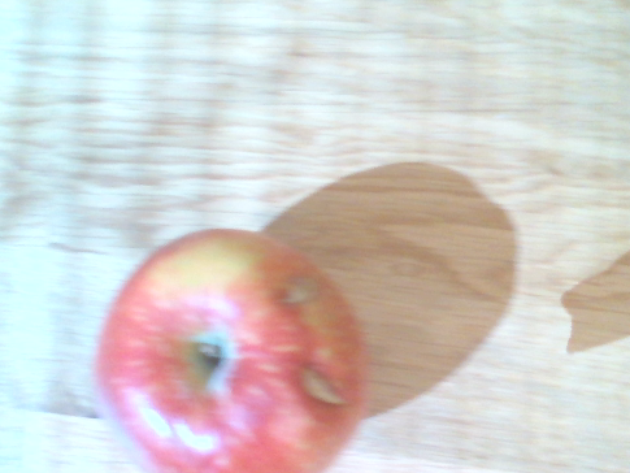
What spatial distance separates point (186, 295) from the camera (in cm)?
18.4

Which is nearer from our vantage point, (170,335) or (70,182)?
(170,335)

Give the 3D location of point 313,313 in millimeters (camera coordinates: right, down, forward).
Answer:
(0, 18, 187)

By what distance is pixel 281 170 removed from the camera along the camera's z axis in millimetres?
250

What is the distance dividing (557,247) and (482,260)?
24 millimetres

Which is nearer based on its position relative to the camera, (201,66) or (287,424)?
(287,424)

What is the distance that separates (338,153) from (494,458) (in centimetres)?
10.4

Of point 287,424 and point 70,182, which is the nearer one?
point 287,424

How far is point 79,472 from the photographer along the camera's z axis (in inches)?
9.31

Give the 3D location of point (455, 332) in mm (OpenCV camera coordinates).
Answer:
(43, 29, 245)

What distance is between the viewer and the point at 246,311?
0.18 meters

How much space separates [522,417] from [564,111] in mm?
97

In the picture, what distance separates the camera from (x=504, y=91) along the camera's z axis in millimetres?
255

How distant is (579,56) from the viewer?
25.7 centimetres

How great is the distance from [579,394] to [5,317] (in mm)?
177

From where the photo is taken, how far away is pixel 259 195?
0.25 meters

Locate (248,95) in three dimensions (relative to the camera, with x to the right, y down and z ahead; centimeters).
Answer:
(-2.1, -4.5, 25.2)

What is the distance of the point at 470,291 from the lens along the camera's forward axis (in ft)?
0.81

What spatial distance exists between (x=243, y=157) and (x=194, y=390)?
0.306 ft

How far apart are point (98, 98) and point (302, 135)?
0.07 metres

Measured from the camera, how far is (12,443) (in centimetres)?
23.7
